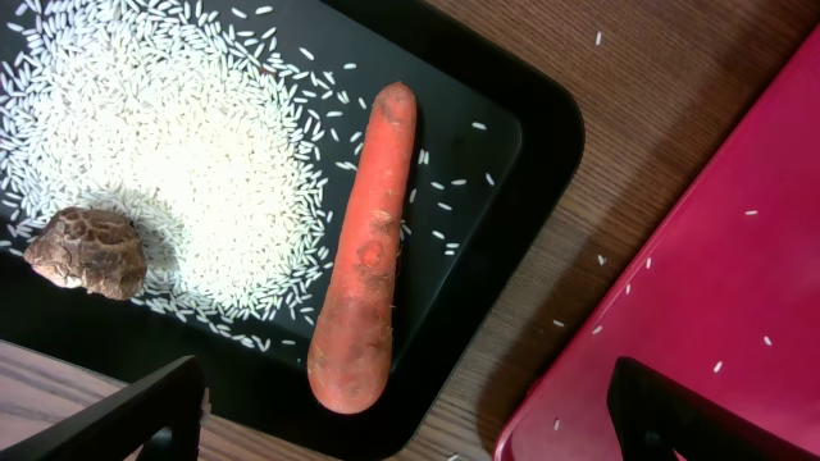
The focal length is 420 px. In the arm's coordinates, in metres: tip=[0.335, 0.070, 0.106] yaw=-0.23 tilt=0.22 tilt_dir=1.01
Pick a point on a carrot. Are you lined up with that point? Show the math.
Carrot: at (372, 243)
Going straight down, the gripper lands at: (393, 257)
Offset right in the picture ≈ -0.010 m
Offset up in the picture ≈ 0.007 m
Picture right, in the arm's axes = (cos(yaw), sin(yaw)) = (cos(-0.23), sin(-0.23)) = (0.974, -0.228)
Picture up, in the arm's axes = (-sin(yaw), cos(yaw)) = (0.228, 0.974)
Move = offset right × picture right + offset up × picture up = -0.010 × (0.974, -0.228) + 0.007 × (0.228, 0.974) = (-0.008, 0.009) m
New position = tip + move = (0.335, 0.070) + (-0.008, 0.009) = (0.327, 0.079) m
Distance to move = √((-0.008)² + 0.009²) = 0.012 m
Lined up (within 0.02 m)? 0.012 < 0.02, so yes
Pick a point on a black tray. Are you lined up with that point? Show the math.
Black tray: at (514, 115)
Going straight down, the gripper lands at: (393, 257)
Offset right in the picture ≈ 0.056 m
Offset up in the picture ≈ 0.062 m
Picture right, in the arm's axes = (cos(yaw), sin(yaw)) = (cos(-0.23), sin(-0.23)) = (0.974, -0.228)
Picture up, in the arm's axes = (-sin(yaw), cos(yaw)) = (0.228, 0.974)
Move = offset right × picture right + offset up × picture up = 0.056 × (0.974, -0.228) + 0.062 × (0.228, 0.974) = (0.069, 0.048) m
New position = tip + move = (0.335, 0.070) + (0.069, 0.048) = (0.404, 0.118) m
Distance to move = √(0.069² + 0.048²) = 0.084 m
Lined up (within 0.02 m)? 0.084 ≥ 0.02, so no
